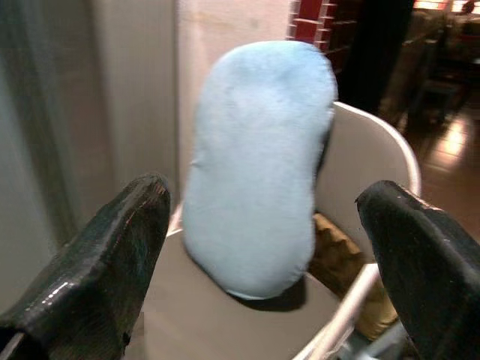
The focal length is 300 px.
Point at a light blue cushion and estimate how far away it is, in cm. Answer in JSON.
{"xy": [255, 166], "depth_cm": 47.7}
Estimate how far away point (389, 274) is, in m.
0.09
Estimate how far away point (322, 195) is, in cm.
49.3
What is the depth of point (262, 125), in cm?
47.5
